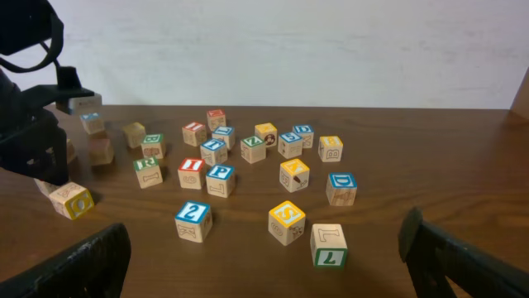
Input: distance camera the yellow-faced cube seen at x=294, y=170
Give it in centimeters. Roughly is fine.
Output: 35 cm
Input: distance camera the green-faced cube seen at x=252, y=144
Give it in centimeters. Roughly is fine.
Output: 41 cm
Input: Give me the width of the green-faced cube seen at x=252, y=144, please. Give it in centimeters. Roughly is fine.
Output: 4 cm
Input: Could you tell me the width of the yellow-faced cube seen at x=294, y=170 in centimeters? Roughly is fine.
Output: 4 cm
